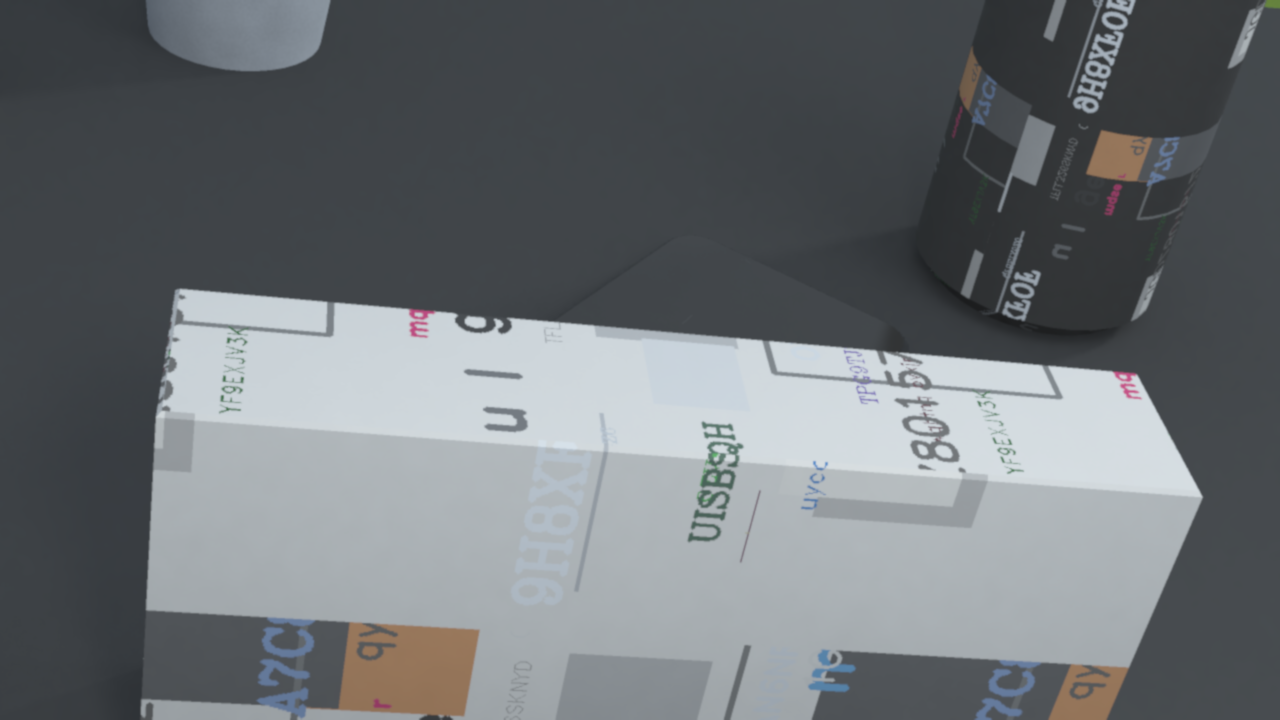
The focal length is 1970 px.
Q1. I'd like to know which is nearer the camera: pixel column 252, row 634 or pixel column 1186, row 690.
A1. pixel column 252, row 634

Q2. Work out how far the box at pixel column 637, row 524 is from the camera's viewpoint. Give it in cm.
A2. 34

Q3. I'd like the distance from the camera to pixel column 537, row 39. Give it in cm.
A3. 66

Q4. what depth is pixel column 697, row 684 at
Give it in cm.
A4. 36

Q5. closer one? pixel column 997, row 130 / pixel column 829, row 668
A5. pixel column 829, row 668

